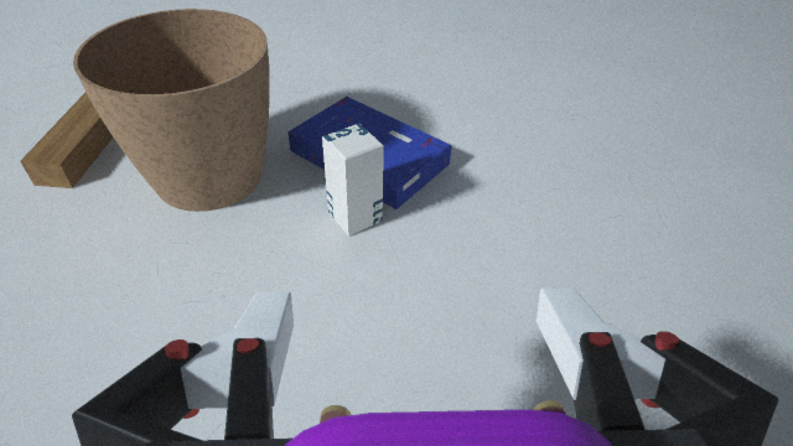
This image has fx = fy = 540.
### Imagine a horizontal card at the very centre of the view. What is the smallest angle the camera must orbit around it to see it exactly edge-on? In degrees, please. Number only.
45

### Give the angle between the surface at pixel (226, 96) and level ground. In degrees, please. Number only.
87

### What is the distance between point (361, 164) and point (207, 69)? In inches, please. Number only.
4.9

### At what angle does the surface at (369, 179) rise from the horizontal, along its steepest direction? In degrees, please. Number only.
90

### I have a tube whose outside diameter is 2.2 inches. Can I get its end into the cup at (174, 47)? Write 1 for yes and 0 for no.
1

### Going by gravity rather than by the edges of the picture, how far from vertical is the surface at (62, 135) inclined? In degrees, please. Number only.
90

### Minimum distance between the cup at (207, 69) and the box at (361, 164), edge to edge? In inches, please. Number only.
1.4

